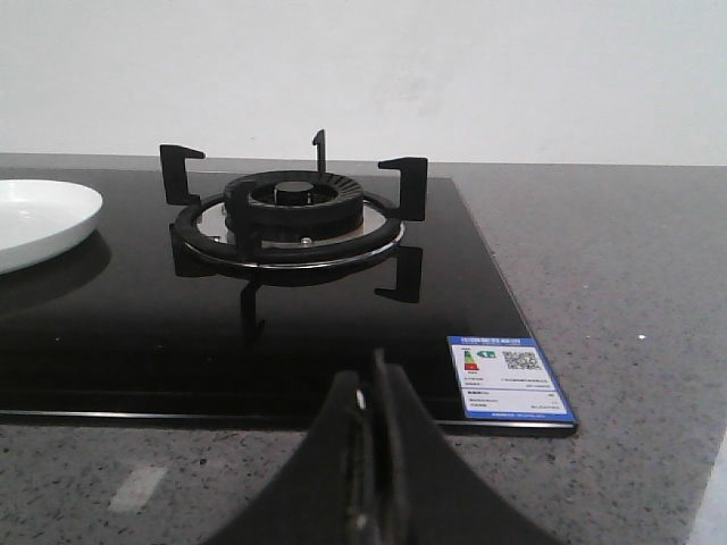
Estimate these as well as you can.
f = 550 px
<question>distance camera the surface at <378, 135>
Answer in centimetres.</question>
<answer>69.7 cm</answer>
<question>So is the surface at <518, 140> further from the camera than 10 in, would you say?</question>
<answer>Yep</answer>
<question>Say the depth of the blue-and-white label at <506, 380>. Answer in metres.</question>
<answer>0.261 m</answer>
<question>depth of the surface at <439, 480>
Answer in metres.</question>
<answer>0.070 m</answer>
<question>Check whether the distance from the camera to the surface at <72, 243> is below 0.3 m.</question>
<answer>Nope</answer>
